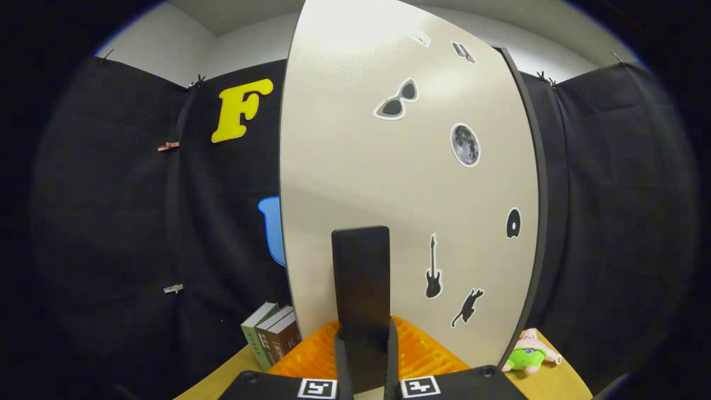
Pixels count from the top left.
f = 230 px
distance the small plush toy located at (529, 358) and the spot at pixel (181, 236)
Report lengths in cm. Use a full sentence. A straight line from the small plush toy located at (529, 358) to the spot at pixel (181, 236) would be 116.0cm long.
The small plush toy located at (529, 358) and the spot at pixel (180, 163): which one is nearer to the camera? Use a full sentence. Looking at the small plush toy located at (529, 358) and the spot at pixel (180, 163), the camera sits closer to the small plush toy located at (529, 358).
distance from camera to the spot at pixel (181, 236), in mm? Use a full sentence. Seen from the camera, the spot at pixel (181, 236) lies at a depth of 739mm.
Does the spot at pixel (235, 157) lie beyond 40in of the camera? no
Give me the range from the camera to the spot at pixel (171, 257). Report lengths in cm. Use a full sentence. The camera is separated from the spot at pixel (171, 257) by 72.1cm.
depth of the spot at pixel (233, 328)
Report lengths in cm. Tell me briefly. The spot at pixel (233, 328) is at a depth of 72.4cm.
